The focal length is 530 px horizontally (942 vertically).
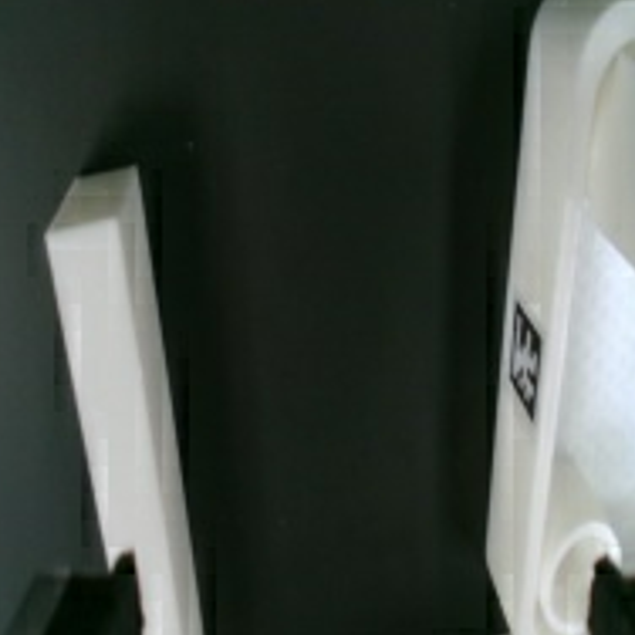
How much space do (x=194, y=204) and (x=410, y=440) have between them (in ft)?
0.34

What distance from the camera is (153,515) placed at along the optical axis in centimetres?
18.2

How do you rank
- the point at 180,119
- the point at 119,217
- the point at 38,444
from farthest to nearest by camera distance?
the point at 38,444
the point at 180,119
the point at 119,217

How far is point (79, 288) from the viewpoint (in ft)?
0.53

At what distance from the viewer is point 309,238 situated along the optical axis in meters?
0.20

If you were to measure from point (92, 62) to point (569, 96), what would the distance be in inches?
5.98

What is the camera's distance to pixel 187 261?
0.19 metres

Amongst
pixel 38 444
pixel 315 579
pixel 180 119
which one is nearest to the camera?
pixel 180 119

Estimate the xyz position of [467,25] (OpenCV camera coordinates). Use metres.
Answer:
(0.052, -0.056, 0.183)

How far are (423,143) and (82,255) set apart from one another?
115mm

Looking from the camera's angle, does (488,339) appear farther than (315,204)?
Yes

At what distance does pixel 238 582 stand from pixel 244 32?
0.423ft

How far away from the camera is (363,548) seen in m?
0.23

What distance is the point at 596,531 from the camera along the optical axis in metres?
0.22

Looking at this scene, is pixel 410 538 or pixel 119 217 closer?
pixel 119 217

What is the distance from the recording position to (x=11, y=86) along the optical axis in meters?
0.17

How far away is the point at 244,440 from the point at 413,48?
0.10 m

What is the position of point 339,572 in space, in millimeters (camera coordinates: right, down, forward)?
(10, 63, 235)

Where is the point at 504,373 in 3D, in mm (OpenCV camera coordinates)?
(76, 13, 214)

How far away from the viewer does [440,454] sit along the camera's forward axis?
225 mm

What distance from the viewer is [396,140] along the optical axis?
190 millimetres
